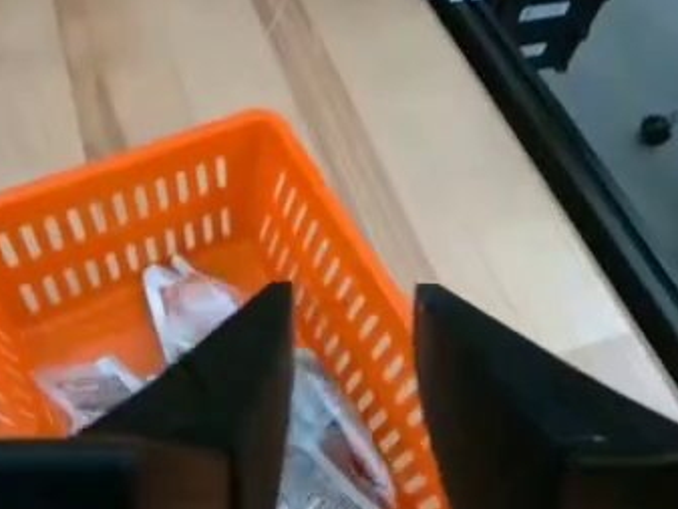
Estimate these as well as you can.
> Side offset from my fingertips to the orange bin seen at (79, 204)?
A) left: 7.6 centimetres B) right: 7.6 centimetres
A
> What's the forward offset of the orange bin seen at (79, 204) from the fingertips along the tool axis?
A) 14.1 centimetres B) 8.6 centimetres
B
